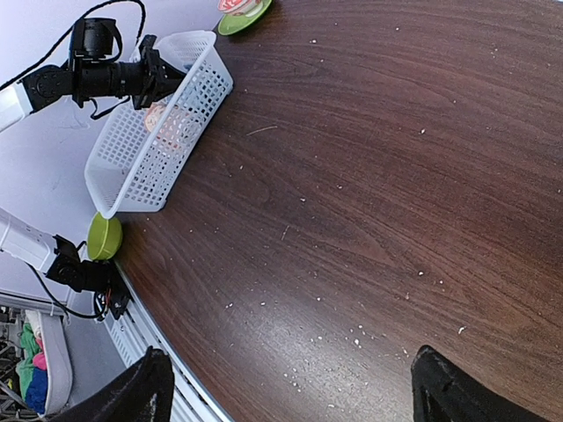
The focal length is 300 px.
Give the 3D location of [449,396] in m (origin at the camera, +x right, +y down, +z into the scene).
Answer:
(0.046, 0.052, 0.063)

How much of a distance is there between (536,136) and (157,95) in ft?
1.75

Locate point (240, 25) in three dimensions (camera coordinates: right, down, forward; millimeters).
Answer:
(-96, -387, 544)

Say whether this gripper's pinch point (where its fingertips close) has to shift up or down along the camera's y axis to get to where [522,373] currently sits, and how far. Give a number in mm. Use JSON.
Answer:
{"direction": "down", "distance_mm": 88}

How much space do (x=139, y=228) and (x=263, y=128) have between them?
12.49 inches

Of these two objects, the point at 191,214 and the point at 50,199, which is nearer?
the point at 191,214

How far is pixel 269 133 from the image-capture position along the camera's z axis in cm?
41.5

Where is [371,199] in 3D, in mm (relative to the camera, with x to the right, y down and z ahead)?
(90, -11, 305)

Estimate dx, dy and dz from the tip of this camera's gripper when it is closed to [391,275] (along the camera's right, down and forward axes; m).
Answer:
(0.100, 0.009, 0.179)

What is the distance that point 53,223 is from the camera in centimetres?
59.6

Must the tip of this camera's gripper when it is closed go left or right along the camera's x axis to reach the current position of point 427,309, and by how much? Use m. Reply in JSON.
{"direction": "right", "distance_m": 0.128}

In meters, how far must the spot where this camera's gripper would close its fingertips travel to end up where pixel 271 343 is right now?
0.25

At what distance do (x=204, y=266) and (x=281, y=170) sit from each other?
17.3 cm

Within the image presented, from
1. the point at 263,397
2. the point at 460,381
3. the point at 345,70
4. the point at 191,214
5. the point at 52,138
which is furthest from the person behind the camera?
the point at 52,138

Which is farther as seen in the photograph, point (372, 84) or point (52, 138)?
point (52, 138)

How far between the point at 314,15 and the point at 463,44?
273 millimetres

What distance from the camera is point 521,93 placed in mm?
237

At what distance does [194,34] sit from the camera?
444 millimetres

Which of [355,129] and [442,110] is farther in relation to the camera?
[355,129]

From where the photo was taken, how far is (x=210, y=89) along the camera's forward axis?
45.7 centimetres

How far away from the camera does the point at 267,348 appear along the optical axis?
1.042 feet

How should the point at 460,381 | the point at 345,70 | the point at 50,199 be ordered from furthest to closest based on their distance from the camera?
the point at 50,199 → the point at 345,70 → the point at 460,381

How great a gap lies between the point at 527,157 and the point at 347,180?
19.9cm

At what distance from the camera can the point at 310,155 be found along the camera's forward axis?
1.197 ft

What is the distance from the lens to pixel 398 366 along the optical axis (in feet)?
0.79

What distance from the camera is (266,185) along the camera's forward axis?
38.9 cm

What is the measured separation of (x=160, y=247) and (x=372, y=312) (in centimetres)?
36.7
